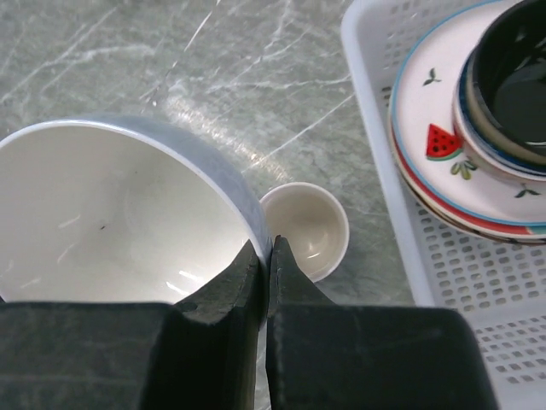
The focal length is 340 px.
The depth of the spot at (79,284) is 163 mm.
The photo places the spot at (85,187) at a depth of 158 mm.
The Euclidean distance from the spot at (244,70) to the spot at (193,54) measures 72 mm.
The camera depth at the spot at (490,147) is 219 mm.
The distance from the camera to the spot at (244,70) is 407 mm.
